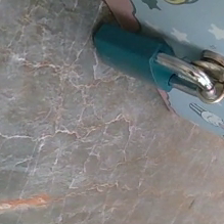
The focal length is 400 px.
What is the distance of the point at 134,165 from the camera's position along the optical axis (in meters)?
0.214

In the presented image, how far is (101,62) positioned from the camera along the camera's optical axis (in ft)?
0.507

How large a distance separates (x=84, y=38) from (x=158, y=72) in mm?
28

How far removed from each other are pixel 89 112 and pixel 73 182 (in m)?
0.036

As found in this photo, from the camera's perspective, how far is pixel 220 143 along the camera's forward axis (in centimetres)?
30.1

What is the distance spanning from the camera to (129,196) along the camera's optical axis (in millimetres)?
228

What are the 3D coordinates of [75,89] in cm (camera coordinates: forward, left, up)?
(14.9, 1.4, 0.8)

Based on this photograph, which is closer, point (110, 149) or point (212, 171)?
point (110, 149)

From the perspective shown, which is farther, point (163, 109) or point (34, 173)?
point (163, 109)

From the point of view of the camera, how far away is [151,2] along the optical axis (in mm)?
118

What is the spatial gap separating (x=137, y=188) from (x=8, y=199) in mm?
99

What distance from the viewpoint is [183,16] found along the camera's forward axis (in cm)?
11.4

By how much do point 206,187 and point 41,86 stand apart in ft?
0.736

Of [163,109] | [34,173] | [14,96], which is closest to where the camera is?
[14,96]

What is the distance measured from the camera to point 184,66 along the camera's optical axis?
0.126m

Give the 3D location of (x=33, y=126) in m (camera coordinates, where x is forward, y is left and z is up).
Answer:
(0.141, 0.028, -0.005)

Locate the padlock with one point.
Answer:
(130, 51)

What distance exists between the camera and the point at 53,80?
0.453ft
